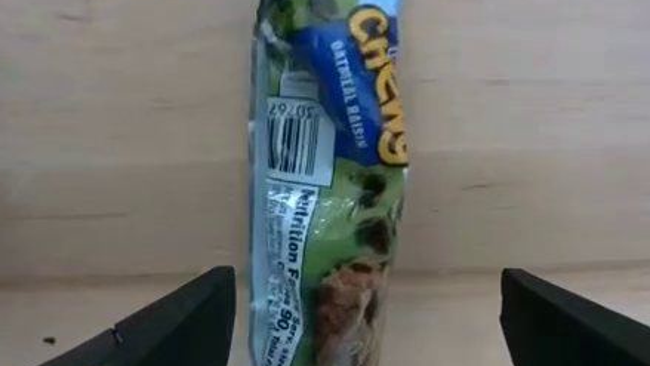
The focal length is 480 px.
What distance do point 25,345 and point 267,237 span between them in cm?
8.1

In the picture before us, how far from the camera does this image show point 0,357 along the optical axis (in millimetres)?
133

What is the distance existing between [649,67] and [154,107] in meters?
0.124

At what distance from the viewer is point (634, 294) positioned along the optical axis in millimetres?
129

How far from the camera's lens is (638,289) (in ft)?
0.423

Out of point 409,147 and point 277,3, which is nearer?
point 277,3

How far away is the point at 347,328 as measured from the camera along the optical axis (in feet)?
0.359

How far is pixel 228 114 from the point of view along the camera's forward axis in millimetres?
122

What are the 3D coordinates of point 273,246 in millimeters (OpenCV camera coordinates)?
(-12, 15, 110)

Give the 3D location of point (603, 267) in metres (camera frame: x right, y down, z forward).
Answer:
(0.075, 0.023, 0.128)

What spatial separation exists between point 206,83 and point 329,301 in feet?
0.201

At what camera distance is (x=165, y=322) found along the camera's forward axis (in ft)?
0.246

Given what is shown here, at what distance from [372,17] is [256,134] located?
0.036 meters

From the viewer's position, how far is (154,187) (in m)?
0.125

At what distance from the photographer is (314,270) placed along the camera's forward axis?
106 millimetres

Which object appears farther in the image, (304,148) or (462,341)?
(462,341)

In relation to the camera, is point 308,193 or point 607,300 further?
point 607,300

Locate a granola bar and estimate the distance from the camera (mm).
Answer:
(327, 200), 105 mm
